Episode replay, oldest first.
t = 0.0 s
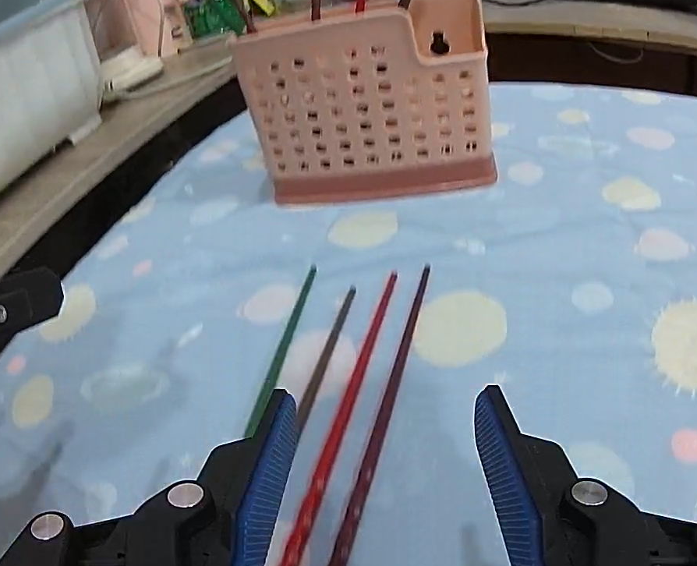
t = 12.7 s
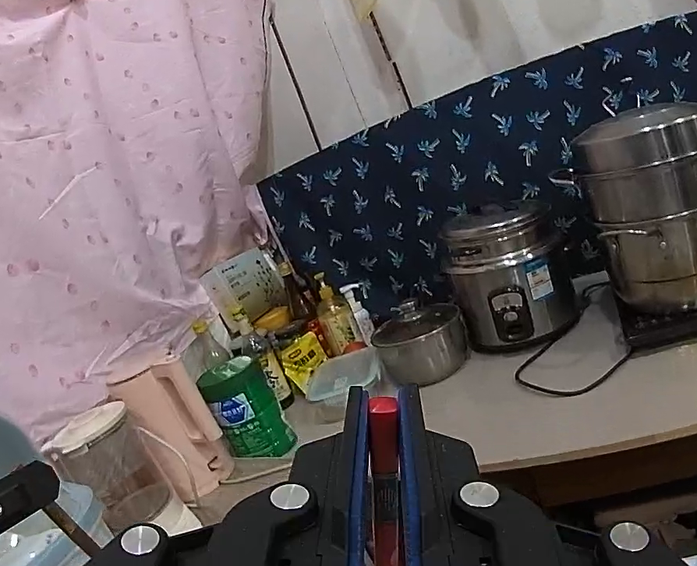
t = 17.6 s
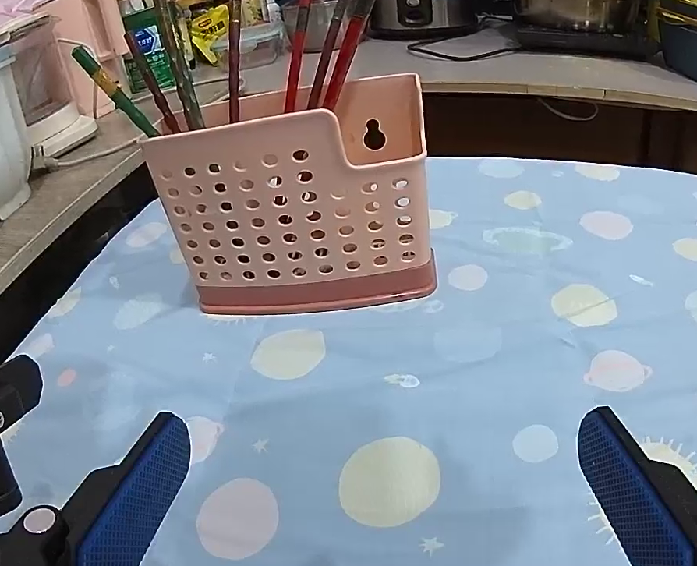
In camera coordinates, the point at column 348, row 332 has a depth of 32.5 centimeters.
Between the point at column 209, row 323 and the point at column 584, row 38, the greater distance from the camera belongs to the point at column 584, row 38.
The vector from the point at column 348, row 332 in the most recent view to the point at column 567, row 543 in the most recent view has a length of 19.3 centimeters.
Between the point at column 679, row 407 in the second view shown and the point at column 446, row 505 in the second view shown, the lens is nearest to the point at column 446, row 505 in the second view shown.
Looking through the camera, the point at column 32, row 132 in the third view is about 58.1 centimeters away.
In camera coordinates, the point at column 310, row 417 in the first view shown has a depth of 24.0 centimeters.
